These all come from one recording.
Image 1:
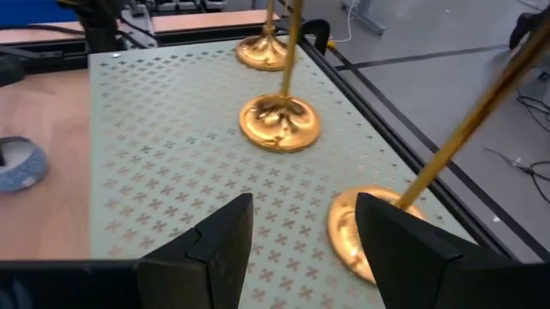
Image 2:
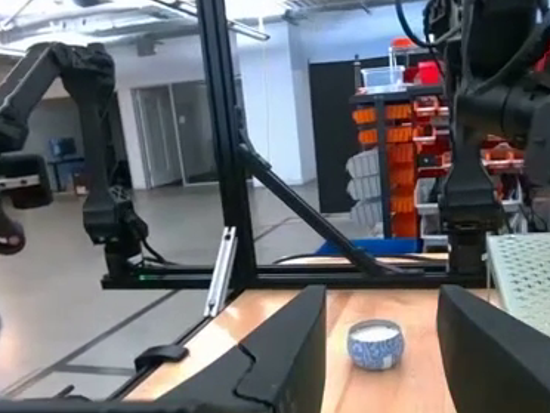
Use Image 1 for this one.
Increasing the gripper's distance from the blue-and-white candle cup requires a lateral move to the right.
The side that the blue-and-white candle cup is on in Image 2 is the right.
